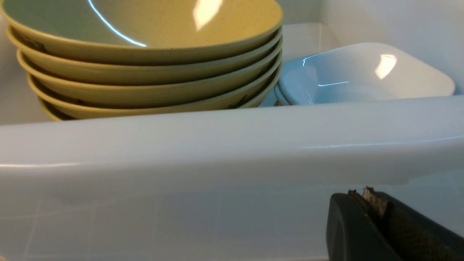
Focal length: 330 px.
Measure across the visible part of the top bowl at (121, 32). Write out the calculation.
Real span ~ 15.2 cm
Edge pixels: (20, 32), (273, 32)
Span in the image = 273 - 20 = 253 px
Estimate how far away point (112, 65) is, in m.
0.183
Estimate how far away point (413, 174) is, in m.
0.121
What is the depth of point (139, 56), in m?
0.181
